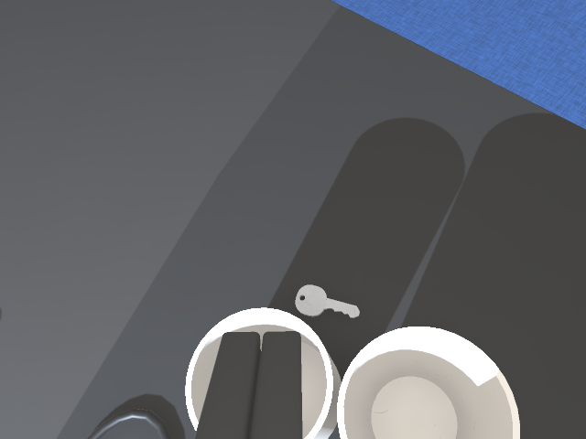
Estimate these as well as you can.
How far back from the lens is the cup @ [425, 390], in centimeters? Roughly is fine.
30 cm

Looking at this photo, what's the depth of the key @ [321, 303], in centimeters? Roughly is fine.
33 cm

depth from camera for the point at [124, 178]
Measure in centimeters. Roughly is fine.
40 cm

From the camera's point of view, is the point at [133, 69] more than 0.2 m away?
yes

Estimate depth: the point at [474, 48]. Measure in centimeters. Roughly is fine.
129 cm

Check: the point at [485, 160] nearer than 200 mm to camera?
no

